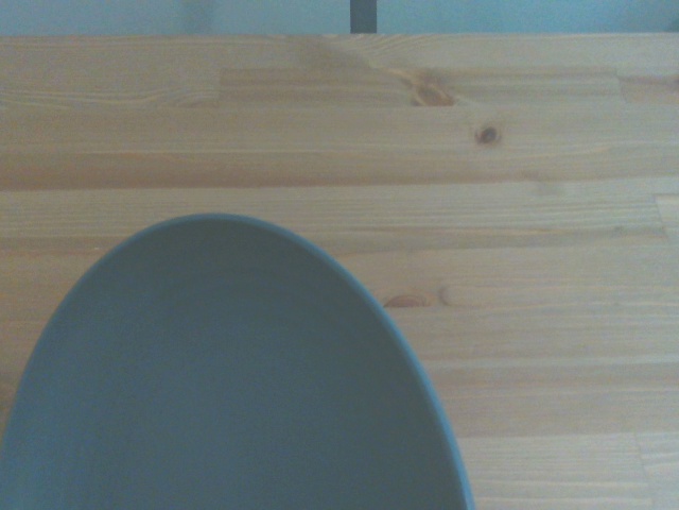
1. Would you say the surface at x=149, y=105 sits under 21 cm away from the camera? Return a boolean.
False
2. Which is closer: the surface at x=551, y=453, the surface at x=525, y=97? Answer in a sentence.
Comparing the surface at x=551, y=453 and the surface at x=525, y=97, the smaller distance from the camera belongs to the surface at x=551, y=453.
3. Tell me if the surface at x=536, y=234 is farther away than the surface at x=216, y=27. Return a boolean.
False
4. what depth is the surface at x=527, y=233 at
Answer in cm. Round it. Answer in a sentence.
The surface at x=527, y=233 appears at a camera distance of 49 cm.
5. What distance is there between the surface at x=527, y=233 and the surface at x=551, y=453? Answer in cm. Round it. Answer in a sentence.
From the surface at x=527, y=233 to the surface at x=551, y=453 it is 16 cm.
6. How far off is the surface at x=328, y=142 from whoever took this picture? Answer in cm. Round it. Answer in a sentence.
The photo places the surface at x=328, y=142 at a depth of 52 cm.
